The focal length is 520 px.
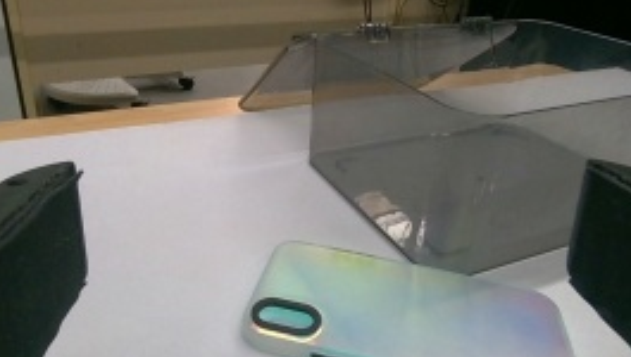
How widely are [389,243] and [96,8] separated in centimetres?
125.9

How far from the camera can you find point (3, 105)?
1279mm

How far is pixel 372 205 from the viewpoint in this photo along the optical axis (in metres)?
0.329

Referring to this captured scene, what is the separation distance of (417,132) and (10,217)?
0.748 feet

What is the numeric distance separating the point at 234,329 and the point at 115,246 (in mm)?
95

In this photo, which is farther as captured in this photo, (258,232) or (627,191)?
(258,232)

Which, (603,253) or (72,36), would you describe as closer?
(603,253)

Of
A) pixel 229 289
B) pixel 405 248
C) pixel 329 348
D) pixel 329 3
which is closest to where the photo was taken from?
pixel 329 348

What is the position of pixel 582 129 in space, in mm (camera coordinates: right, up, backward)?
(137, 26, -278)

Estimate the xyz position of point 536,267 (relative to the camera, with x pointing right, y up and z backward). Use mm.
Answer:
(126, -51, -310)

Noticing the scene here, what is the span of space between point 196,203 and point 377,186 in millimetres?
119

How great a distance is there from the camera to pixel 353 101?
325mm

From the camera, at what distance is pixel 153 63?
4.763 ft

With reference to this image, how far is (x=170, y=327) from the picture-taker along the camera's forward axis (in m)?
0.245

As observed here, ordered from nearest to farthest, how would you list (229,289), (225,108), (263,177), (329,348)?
(329,348)
(229,289)
(263,177)
(225,108)

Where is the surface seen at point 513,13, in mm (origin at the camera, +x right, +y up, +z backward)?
(556, 470, -1489)

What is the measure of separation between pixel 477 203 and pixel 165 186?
8.06 inches

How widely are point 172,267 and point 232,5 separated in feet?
4.323

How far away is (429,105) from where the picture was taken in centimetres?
26.0

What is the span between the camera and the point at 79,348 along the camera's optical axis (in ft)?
0.745

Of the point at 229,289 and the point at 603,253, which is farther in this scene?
the point at 229,289

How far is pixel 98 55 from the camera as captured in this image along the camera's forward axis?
1366 millimetres

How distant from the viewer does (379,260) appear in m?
0.294
